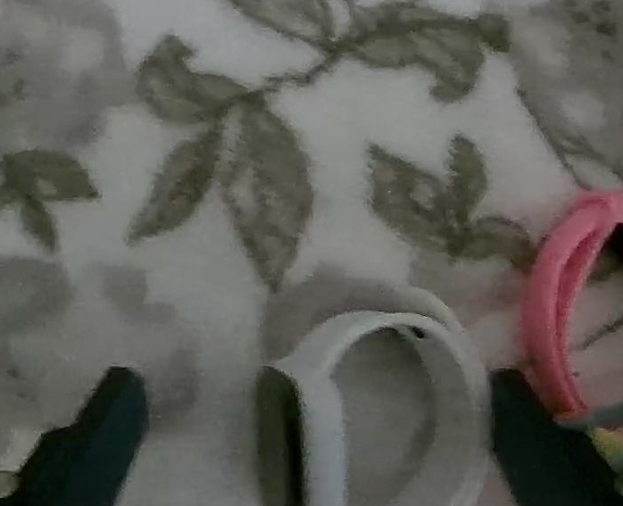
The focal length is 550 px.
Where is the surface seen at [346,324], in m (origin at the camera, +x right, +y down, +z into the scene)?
(0.007, 0.015, 0.113)

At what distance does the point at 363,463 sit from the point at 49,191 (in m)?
0.098

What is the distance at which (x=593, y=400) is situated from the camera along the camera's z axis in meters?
0.123

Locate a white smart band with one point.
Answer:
(376, 460)

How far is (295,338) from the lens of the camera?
121mm

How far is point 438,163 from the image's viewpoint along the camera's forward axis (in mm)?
126

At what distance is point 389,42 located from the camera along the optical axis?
0.127 m

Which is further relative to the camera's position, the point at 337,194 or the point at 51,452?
the point at 337,194

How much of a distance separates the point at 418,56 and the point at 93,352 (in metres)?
0.105

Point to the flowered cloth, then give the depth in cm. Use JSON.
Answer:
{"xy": [45, 66], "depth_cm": 12.3}

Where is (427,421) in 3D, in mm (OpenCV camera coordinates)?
(27, 39, 121)

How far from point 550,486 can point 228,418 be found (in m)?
0.070

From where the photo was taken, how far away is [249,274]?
4.78 inches

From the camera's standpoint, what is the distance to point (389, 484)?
119mm

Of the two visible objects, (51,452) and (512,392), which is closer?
(51,452)

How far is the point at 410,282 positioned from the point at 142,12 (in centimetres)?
9.4

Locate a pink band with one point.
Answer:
(617, 299)

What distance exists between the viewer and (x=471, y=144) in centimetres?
12.6

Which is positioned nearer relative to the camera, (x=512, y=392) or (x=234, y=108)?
(x=512, y=392)

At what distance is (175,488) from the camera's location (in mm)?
117
